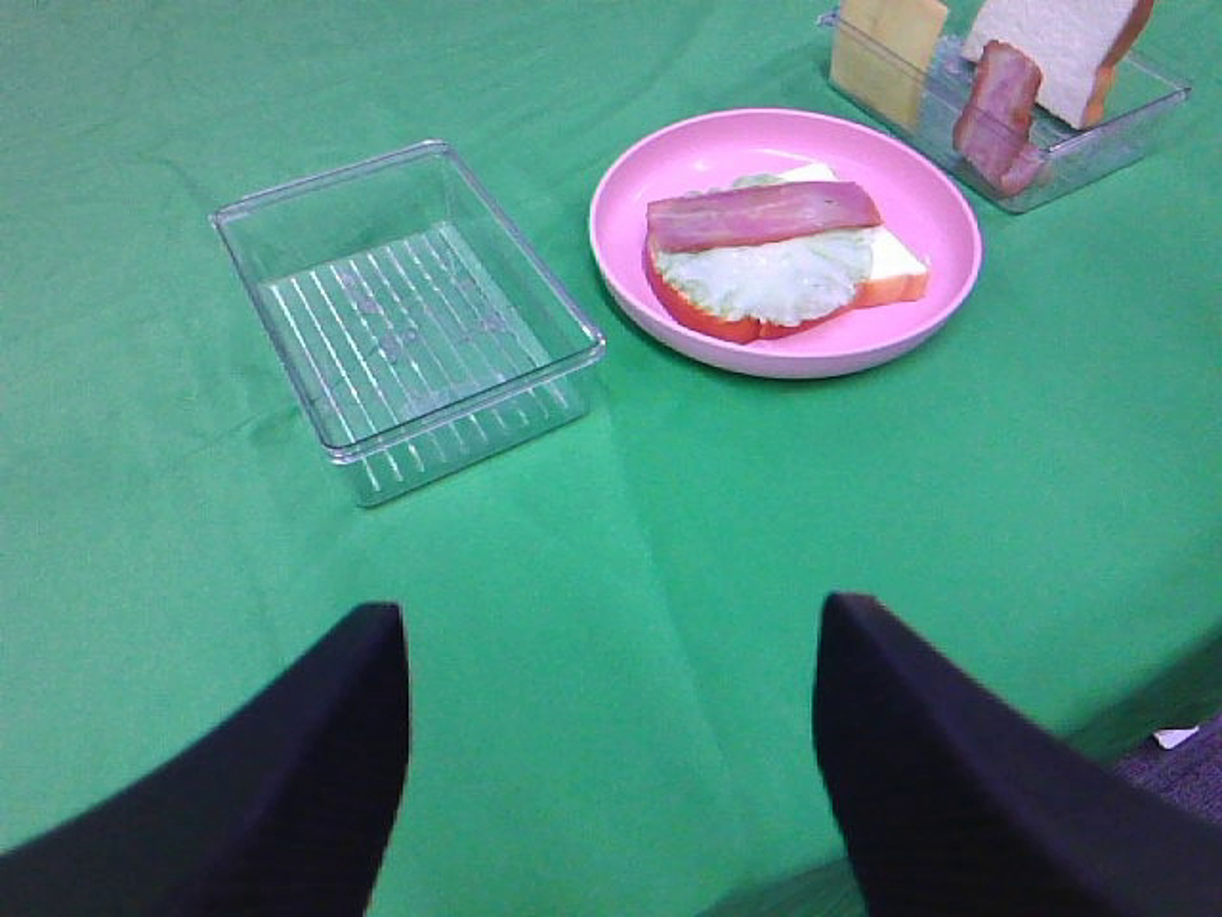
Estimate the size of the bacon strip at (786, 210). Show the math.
Real size ≈ 12.4 cm
Edges: (650, 230), (869, 198)
Size in the image = √((869 - 650)² + (230 - 198)²) = 221 px
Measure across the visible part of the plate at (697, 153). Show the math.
Real size ≈ 20.7 cm
Edges: (590, 243), (980, 243)
Size in the image = 980 - 590 = 390 px
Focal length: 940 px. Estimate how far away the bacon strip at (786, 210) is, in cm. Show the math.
Depth = focal length × real size / size in the image = 940 × 12.4 / 221 = 52.7 cm
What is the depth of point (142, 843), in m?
0.068
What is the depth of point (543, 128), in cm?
62.6
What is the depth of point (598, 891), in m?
0.328
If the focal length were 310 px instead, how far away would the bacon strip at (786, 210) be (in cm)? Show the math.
Depth = focal length × real size / size in the image = 310 × 12.4 / 221 = 17.4 cm
